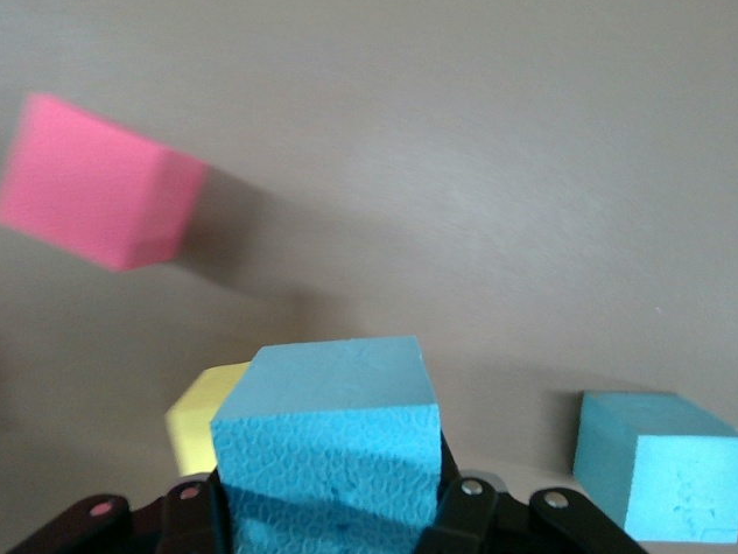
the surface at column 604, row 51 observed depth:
10 inches
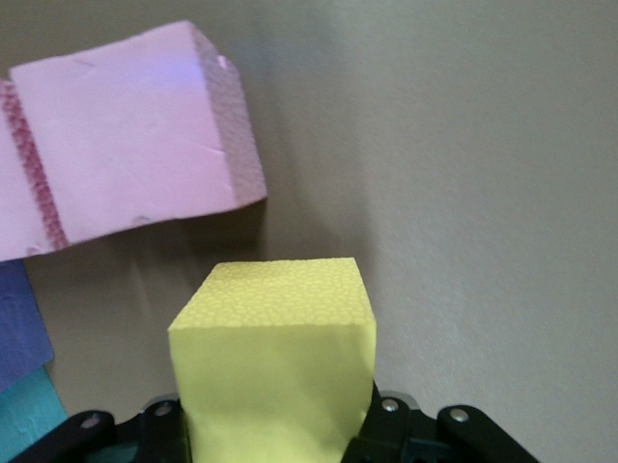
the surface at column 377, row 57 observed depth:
7 inches
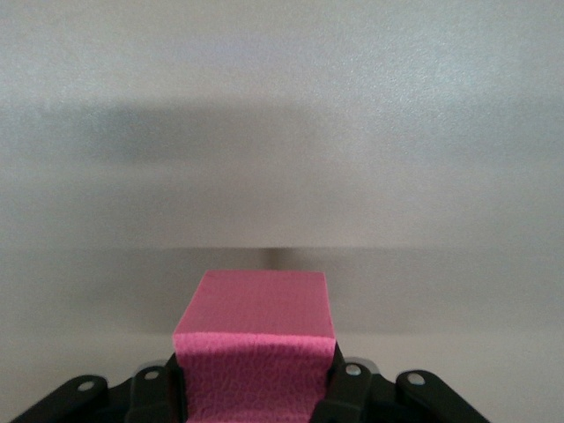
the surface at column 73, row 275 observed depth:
9 inches
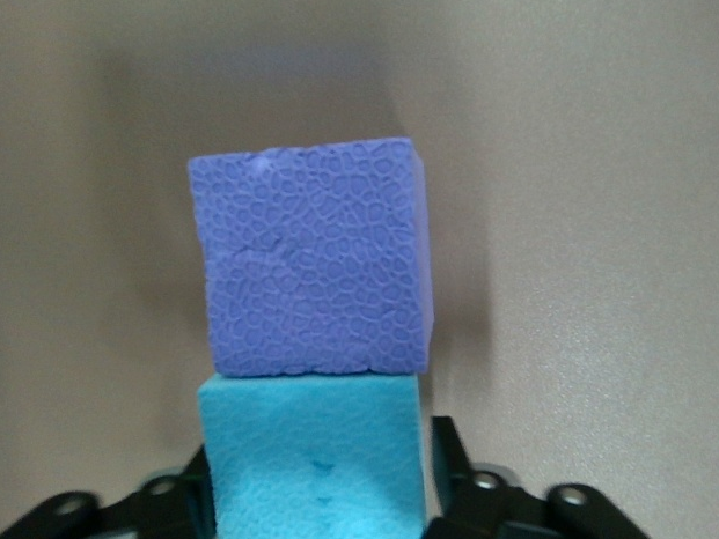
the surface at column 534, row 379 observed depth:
6 inches
